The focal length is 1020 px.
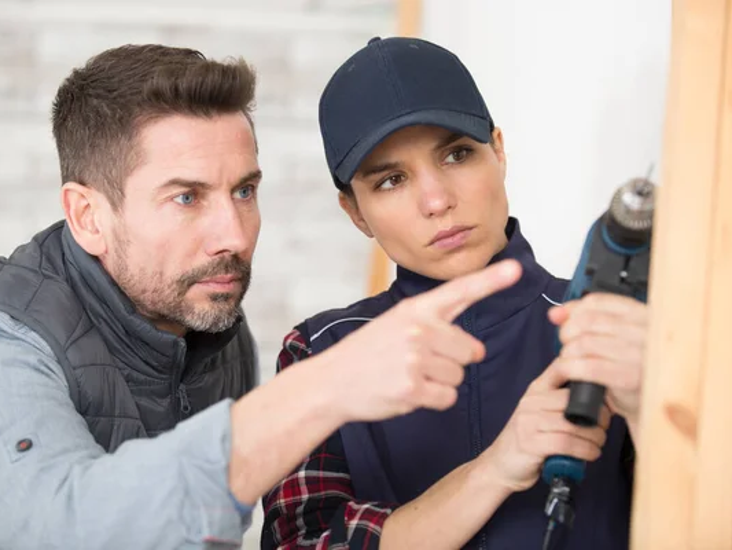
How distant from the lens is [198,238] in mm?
1435

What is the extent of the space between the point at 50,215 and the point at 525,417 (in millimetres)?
1858

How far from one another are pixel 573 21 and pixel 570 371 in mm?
952

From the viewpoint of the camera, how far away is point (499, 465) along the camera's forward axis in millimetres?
1078

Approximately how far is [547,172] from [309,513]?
829mm

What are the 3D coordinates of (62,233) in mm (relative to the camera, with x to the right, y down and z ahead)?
(-464, -64, 1556)

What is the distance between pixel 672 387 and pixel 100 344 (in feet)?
2.85

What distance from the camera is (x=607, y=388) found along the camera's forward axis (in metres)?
0.95

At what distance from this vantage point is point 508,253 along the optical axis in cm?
127

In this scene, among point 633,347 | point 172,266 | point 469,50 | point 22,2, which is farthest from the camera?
point 22,2

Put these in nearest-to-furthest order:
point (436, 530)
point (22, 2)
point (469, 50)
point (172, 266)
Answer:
point (436, 530) < point (172, 266) < point (469, 50) < point (22, 2)

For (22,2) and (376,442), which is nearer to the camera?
(376,442)

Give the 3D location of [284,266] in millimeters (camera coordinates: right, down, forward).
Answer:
(-208, -23, 2623)

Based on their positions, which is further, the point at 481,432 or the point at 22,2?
the point at 22,2

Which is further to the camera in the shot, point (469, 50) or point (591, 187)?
point (469, 50)

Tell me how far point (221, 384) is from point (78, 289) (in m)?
0.30

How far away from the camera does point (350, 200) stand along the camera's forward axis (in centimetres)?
136

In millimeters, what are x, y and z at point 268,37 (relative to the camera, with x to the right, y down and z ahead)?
(-251, -611, 2628)

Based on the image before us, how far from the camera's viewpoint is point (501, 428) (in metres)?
1.23

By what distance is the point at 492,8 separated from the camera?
204cm

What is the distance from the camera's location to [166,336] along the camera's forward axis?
146cm

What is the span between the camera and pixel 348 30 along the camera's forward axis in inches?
105

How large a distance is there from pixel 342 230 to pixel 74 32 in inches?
33.6
